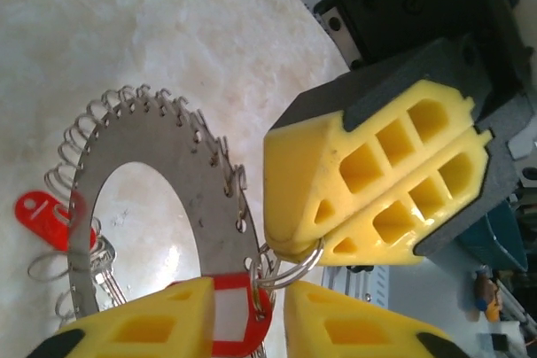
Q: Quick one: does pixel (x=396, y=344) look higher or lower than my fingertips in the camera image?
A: Lower
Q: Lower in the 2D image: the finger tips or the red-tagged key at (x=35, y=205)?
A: The finger tips
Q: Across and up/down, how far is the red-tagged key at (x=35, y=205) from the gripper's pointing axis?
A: Left: 123 mm, down: 34 mm
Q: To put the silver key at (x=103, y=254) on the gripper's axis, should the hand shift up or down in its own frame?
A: Down
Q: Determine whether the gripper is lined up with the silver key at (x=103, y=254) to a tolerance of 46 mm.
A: No
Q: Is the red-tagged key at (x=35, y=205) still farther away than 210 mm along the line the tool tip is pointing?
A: No
